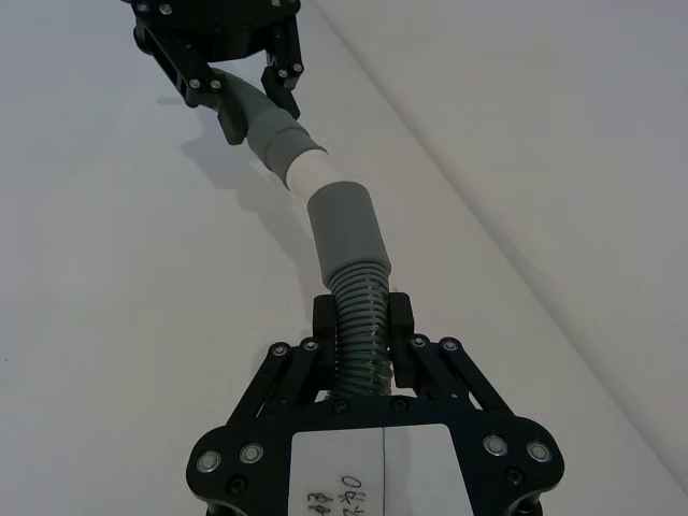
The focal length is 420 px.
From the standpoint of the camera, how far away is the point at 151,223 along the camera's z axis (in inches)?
13.76

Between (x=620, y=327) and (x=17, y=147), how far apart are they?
569 millimetres

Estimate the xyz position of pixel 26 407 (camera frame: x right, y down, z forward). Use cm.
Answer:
(-18.0, 8.5, 23.8)

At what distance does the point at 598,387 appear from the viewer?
336 millimetres

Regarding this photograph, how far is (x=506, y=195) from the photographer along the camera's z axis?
49.5cm

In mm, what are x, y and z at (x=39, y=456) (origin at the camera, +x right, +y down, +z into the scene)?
(-162, 106, 223)

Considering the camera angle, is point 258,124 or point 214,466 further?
point 258,124

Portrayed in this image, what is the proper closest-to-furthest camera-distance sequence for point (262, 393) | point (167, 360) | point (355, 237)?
point (262, 393), point (355, 237), point (167, 360)

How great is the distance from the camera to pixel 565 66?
40.5 centimetres

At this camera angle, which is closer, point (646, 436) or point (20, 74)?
point (646, 436)

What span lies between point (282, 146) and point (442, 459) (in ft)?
0.52

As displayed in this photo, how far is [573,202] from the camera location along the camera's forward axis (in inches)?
16.33

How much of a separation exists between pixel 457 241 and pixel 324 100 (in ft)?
0.90

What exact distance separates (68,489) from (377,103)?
54.2 centimetres

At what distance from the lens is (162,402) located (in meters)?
0.26

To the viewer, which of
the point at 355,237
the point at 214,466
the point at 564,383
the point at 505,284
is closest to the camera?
the point at 214,466

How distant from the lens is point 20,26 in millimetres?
494

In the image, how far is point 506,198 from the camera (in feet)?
1.62

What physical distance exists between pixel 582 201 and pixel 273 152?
1.075 feet

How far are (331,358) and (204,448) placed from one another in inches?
2.23

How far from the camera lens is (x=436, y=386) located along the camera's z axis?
13.9cm

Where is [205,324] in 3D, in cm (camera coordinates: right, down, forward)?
(-9.6, 4.6, 29.7)

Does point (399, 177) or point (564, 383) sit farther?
point (399, 177)
